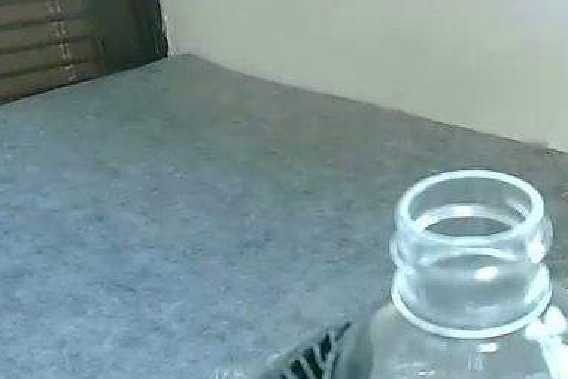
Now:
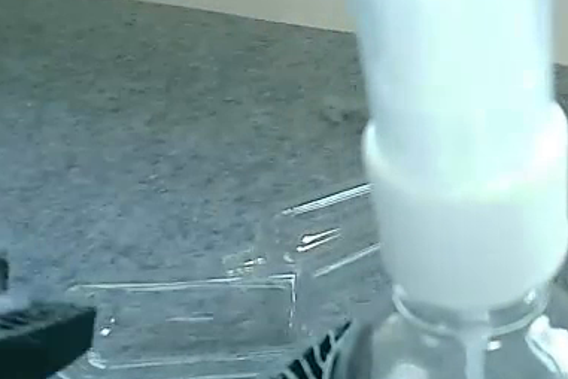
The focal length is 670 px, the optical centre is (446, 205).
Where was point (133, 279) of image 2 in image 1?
hidden
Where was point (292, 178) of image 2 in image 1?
hidden
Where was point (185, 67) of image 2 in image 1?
[371, 160]
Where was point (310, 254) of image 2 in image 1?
hidden
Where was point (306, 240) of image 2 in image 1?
hidden
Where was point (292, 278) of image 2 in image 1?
hidden
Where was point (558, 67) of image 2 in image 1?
out of view
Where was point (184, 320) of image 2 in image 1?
out of view
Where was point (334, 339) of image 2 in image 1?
on the gripper
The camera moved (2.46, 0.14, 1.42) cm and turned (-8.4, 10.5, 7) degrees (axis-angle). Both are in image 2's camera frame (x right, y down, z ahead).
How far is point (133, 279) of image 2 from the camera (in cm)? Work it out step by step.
In image 1: hidden, so can't triangulate
Depth: about 30.3 cm
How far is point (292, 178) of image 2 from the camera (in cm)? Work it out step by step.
In image 1: hidden, so can't triangulate
Depth: about 36.5 cm
